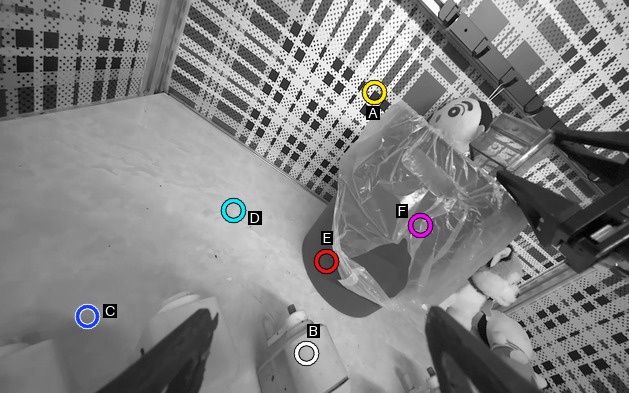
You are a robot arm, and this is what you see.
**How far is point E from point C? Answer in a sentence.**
I'd say 27.0 cm.

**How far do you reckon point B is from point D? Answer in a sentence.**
They're about 25.5 cm apart.

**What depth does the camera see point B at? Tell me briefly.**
Maybe 21.2 cm.

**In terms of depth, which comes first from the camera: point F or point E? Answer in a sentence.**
Point F is closest.

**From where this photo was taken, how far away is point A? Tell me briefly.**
About 52.0 cm.

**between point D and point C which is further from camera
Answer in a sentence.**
It's point D.

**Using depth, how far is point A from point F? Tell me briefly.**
About 37.6 cm apart.

